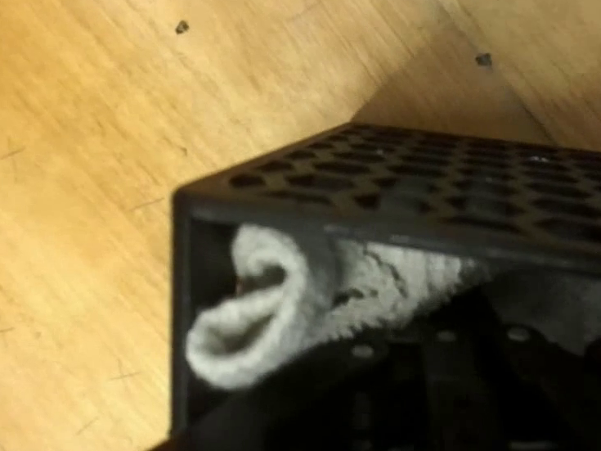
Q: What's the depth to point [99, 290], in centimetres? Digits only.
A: 28.1
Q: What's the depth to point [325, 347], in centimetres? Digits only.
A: 12.0
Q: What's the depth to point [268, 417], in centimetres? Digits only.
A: 10.0
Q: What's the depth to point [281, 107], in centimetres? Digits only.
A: 23.2
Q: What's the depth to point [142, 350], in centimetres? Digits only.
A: 28.2
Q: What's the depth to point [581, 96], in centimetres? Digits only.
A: 19.9
